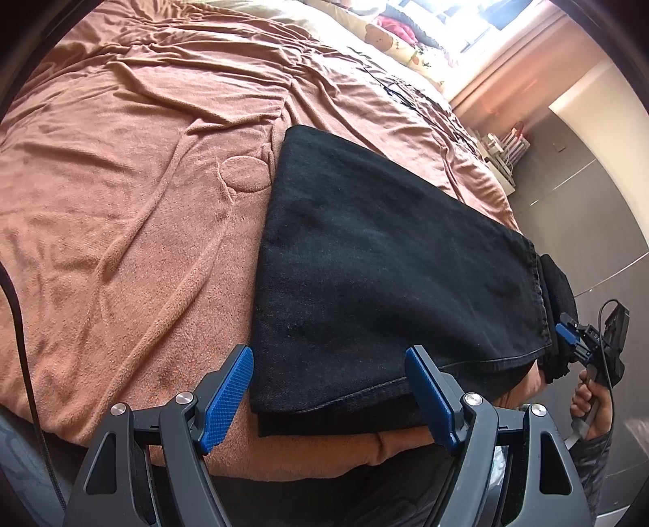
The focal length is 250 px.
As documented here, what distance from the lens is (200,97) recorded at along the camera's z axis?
23.6cm

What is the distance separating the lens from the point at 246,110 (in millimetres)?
262

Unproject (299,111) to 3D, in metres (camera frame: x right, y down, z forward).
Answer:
(-0.041, -0.261, 0.318)

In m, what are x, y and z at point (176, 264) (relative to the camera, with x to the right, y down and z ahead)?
(-0.106, -0.011, 0.153)

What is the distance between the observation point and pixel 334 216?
0.21 metres

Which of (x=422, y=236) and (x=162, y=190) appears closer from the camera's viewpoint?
(x=162, y=190)

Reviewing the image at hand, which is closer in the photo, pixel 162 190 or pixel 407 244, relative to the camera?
pixel 162 190

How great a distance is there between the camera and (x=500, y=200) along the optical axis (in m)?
0.56

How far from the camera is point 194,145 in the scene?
19.9 centimetres

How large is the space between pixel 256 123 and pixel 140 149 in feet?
0.48

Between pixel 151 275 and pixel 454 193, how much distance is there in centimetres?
53.3

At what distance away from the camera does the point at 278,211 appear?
19.1 centimetres

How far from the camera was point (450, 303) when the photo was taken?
229mm

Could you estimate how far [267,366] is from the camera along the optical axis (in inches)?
5.41

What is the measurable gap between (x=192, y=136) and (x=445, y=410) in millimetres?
290

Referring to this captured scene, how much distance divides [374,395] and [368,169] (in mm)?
235

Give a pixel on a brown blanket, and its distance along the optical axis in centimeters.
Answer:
[133, 210], 14.8 centimeters

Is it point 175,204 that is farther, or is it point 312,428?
point 175,204
